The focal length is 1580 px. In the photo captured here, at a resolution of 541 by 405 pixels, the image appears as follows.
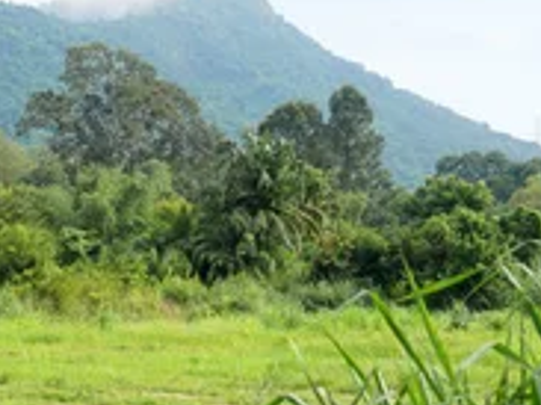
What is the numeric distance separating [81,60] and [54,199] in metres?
22.3

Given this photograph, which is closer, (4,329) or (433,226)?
(4,329)

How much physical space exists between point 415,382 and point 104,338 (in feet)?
43.8

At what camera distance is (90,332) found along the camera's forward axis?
16415 mm

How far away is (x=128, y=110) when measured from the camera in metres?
58.4

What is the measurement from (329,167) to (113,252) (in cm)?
2255

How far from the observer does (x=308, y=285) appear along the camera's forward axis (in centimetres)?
2665

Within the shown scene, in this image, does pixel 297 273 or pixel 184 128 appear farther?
pixel 184 128

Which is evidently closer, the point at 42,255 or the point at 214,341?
the point at 214,341

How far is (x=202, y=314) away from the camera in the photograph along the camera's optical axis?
69.8 feet

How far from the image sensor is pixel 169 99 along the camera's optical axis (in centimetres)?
5929

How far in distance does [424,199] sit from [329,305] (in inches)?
308

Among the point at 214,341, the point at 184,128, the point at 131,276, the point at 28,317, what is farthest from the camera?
the point at 184,128

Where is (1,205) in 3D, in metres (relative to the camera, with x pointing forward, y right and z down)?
(34.73, -5.95, 0.08)

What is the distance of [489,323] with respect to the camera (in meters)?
17.4

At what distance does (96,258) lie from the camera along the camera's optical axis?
30109 mm

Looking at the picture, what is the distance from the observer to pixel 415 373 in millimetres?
2725

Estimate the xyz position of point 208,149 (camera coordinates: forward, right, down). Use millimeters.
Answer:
(59150, -2318, -1982)

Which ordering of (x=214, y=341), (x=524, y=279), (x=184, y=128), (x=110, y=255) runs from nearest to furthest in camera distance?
(x=524, y=279)
(x=214, y=341)
(x=110, y=255)
(x=184, y=128)

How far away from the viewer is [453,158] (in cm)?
6715

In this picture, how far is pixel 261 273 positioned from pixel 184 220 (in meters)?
3.81

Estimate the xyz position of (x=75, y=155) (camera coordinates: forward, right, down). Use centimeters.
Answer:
(5832, -722, -174)

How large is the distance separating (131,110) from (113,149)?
157cm
